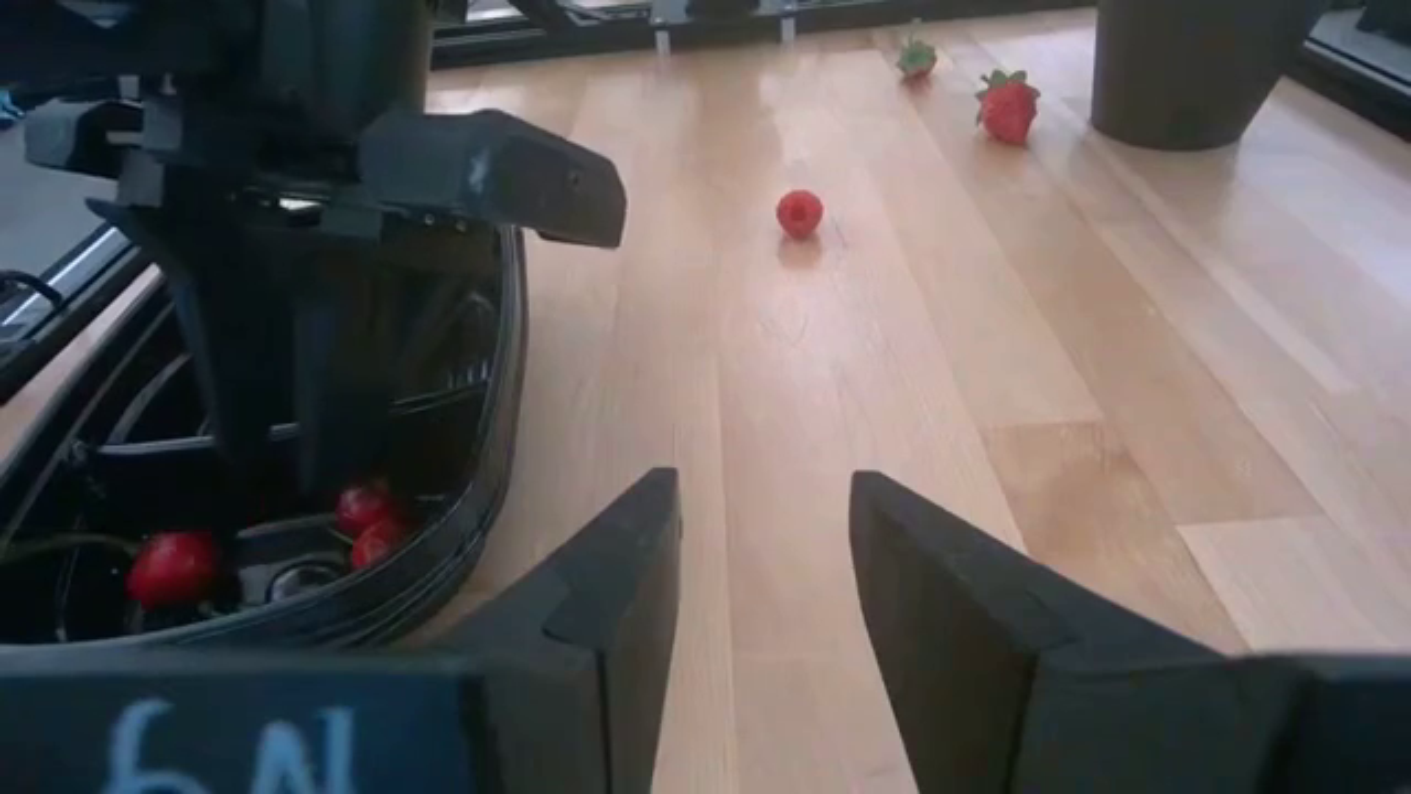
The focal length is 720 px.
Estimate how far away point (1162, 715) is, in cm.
4.6
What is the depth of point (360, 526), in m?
0.215
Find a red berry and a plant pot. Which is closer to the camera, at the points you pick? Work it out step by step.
Red berry: at (173, 574), depth ≈ 21.6 cm
Plant pot: at (1193, 54), depth ≈ 36.4 cm
Compare the depths: 21.6 < 36.4
Closer to the camera: red berry
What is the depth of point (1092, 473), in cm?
23.9
